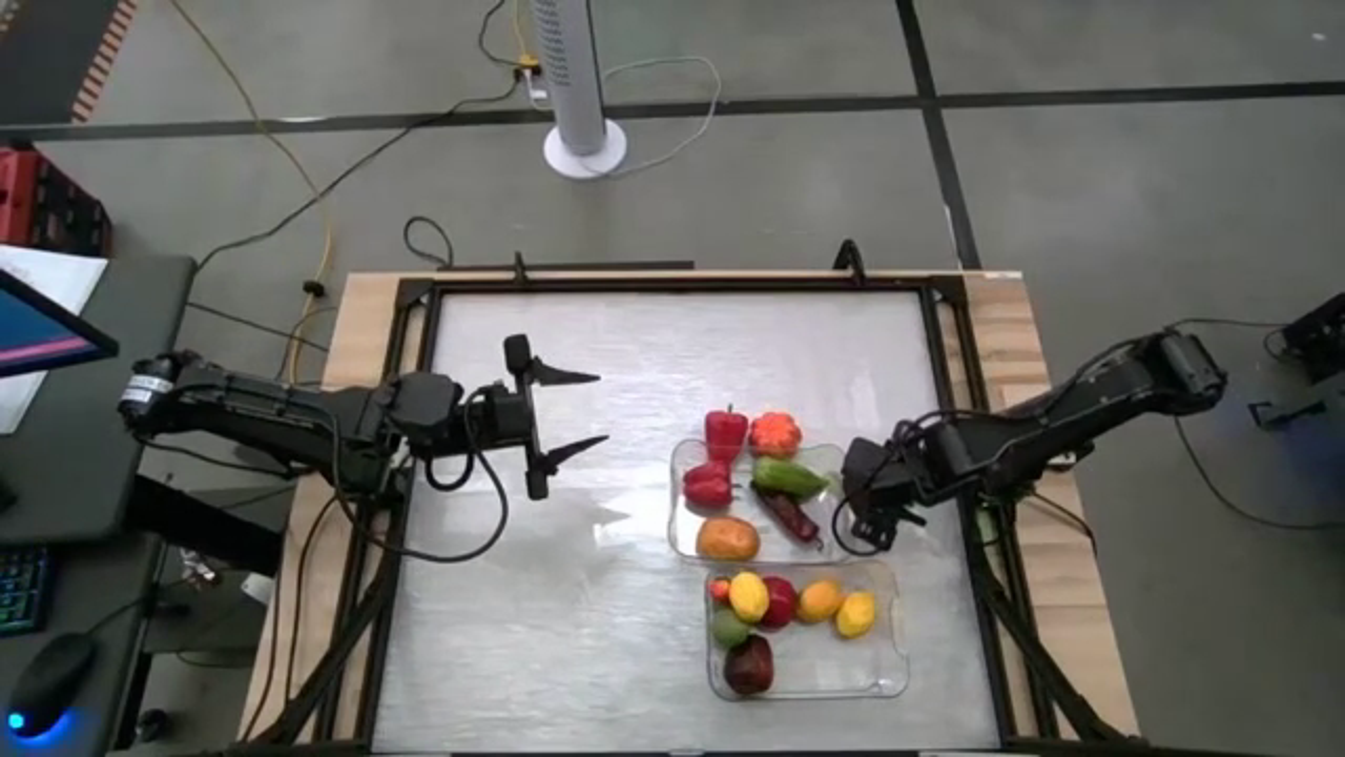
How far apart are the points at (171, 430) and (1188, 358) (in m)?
1.088
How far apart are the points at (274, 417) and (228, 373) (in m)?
0.066
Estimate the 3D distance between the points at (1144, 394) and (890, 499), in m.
0.278
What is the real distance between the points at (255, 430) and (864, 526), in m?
0.772
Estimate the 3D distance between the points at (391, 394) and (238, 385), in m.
0.188
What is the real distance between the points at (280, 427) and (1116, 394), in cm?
95.5
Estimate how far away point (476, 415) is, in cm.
72.3
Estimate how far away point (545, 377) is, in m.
0.746
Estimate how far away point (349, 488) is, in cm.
89.9
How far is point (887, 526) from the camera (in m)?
0.885
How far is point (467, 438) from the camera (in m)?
0.724
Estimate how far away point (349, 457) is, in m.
0.893
